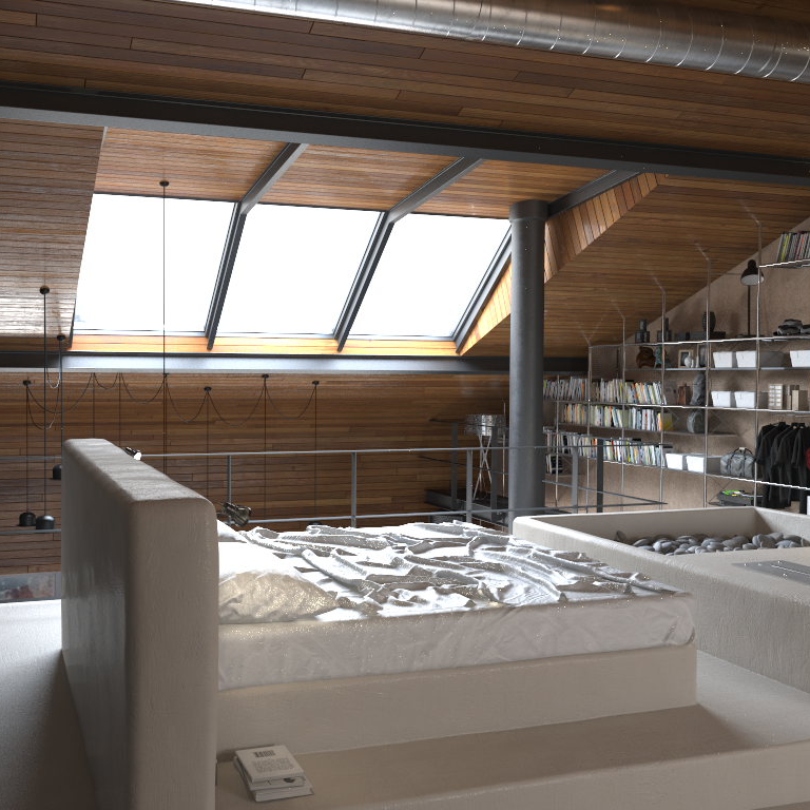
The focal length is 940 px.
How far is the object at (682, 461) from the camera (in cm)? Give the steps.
Edges: (666, 461), (704, 463)
Real size ~ 34.8 cm
Size in pixels = sqrt((704 - 666)**2 + (463 - 461)**2) = 38 px
Depth = focal length * real size / size in pixels = 940 * 34.8 / 38 = 860.8 cm
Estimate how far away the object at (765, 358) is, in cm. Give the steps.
Edges: (736, 358), (782, 358)
Real size ~ 38.5 cm
Size in pixels = 782 - 736 = 46 px
Depth = focal length * real size / size in pixels = 940 * 38.5 / 46 = 786.7 cm
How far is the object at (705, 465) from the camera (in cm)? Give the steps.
Edges: (686, 462), (720, 465)
Real size ~ 30.1 cm
Size in pixels = sqrt((720 - 686)**2 + (465 - 462)**2) = 34 px
Depth = focal length * real size / size in pixels = 940 * 30.1 / 34 = 832.2 cm
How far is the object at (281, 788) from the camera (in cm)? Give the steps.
Edges: (236, 768), (312, 789)
Real size ~ 24.2 cm
Size in pixels = sqrt((312 - 236)**2 + (789 - 768)**2) = 79 px
Depth = focal length * real size / size in pixels = 940 * 24.2 / 79 = 287.9 cm
